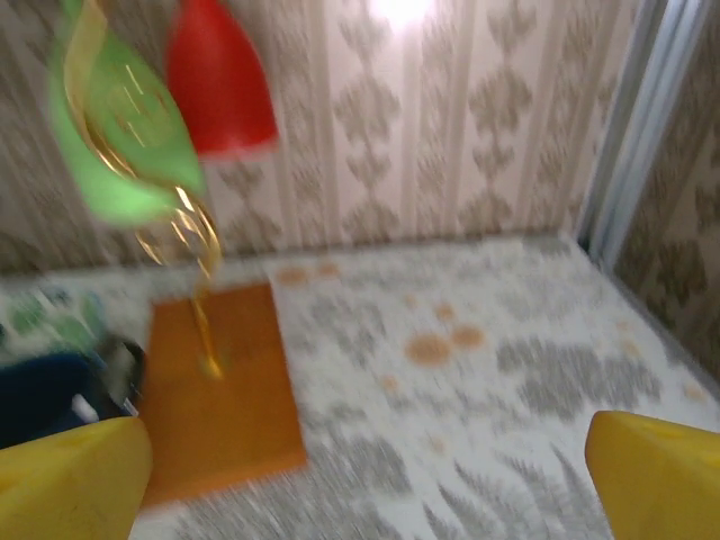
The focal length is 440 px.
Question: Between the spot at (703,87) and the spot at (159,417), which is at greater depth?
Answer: Farther: the spot at (703,87)

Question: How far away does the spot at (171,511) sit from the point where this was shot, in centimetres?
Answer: About 28.8 cm.

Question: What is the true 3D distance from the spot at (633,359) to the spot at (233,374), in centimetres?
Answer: About 34.3 cm, straight-line.

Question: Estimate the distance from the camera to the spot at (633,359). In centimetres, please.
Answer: The depth is 38.0 cm.

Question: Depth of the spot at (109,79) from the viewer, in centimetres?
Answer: Roughly 25.4 cm.

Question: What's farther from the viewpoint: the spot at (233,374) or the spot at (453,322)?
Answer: The spot at (453,322) is further away.

